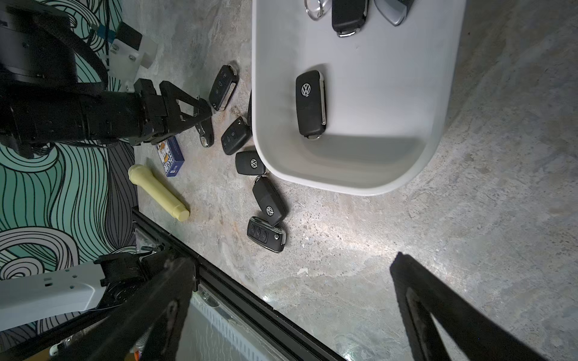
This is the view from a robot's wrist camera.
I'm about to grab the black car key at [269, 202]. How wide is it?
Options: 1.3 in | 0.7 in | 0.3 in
1.3 in
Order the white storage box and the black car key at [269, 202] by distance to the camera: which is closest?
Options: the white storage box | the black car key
the white storage box
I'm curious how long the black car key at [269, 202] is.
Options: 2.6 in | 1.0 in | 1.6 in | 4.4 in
2.6 in
